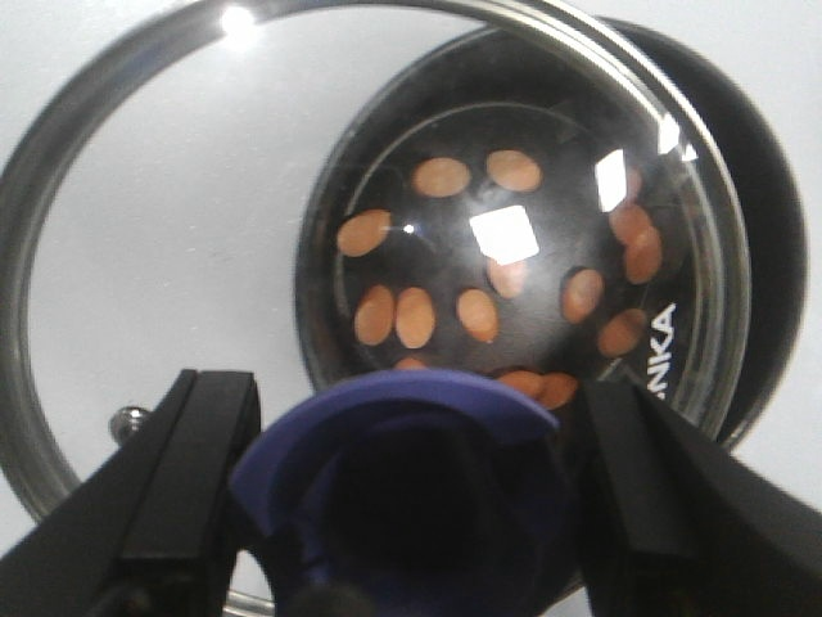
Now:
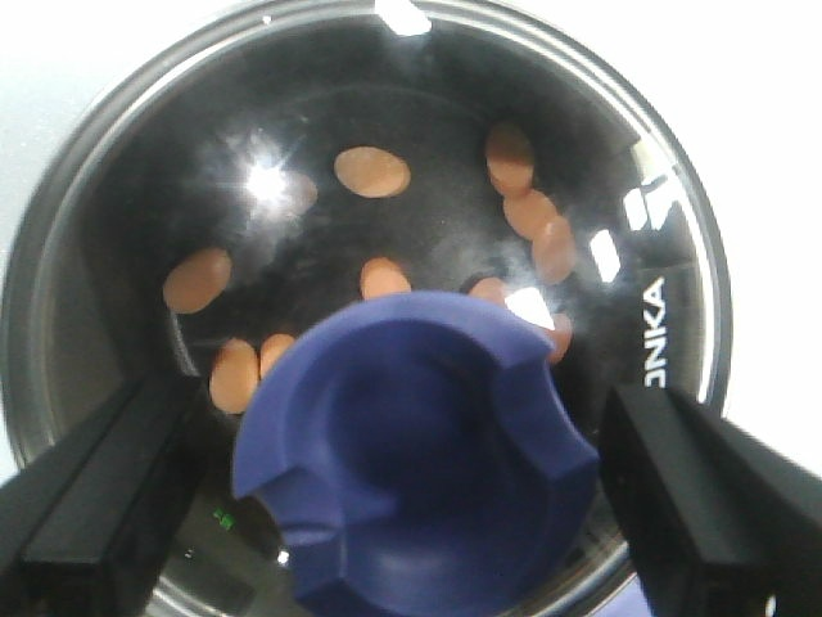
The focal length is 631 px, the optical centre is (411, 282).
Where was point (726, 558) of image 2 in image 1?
on the gripper
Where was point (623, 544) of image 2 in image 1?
hidden
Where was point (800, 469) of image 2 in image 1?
on the gripper
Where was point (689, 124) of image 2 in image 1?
hidden
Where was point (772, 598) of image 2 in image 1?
on the gripper
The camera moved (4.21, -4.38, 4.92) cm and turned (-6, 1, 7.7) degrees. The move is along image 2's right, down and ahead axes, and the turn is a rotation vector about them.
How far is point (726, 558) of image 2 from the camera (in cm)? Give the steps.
Same point in image 1: it moves with the camera, so can't triangulate
Depth by eye ≈ 7.0 cm
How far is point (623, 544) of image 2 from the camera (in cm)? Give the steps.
Same point in image 1: hidden, so can't triangulate
Depth by eye ≈ 16.5 cm
